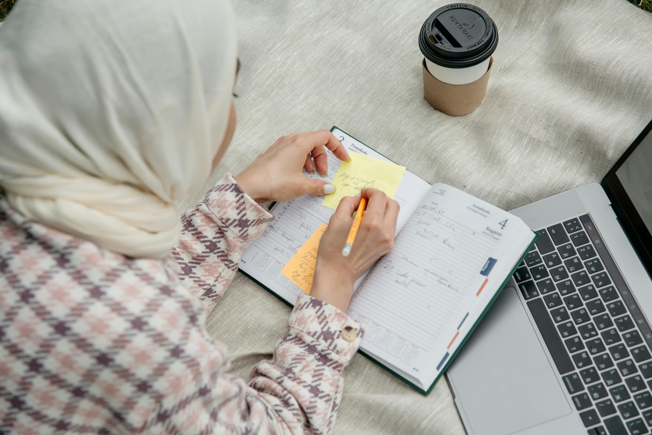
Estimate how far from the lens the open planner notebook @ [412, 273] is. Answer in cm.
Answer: 65.3 centimeters
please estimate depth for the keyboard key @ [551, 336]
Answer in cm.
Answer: 61.0 centimeters
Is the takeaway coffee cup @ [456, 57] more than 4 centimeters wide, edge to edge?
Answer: yes
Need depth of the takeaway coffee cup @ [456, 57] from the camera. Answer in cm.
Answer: 65.7 centimeters
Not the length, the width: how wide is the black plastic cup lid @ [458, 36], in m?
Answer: 0.087 meters
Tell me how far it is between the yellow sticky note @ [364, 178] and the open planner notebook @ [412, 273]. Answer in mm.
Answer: 139 millimeters
